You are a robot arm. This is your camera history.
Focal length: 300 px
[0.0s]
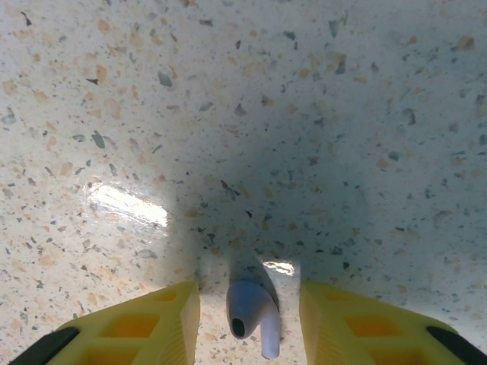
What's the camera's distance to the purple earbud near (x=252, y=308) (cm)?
8.7
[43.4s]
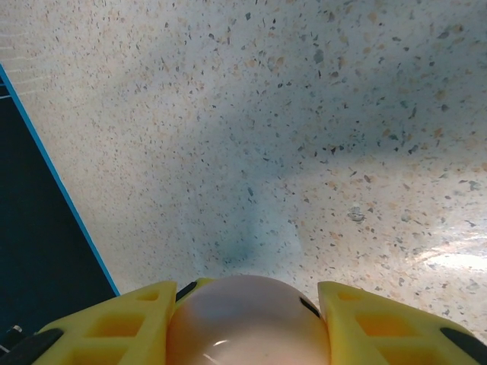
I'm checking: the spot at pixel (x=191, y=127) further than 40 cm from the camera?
No
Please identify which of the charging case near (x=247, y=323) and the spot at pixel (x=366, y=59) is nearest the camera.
charging case near (x=247, y=323)
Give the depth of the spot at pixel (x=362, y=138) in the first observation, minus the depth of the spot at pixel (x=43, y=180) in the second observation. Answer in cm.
-42.5
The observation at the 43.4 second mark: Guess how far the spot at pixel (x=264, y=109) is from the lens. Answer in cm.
14.7
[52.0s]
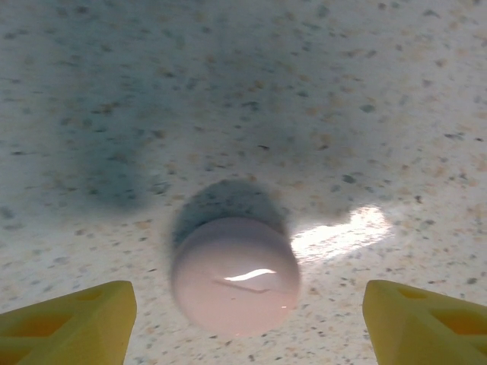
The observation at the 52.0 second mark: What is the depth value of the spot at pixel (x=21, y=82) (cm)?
10.3
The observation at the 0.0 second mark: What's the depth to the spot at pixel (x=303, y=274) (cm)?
9.3
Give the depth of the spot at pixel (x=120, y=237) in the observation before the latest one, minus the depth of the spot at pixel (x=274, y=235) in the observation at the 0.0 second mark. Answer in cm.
28.8
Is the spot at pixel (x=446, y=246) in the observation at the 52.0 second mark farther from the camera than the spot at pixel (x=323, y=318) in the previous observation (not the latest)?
Yes
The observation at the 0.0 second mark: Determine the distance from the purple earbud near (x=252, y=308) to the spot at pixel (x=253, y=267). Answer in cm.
1.2
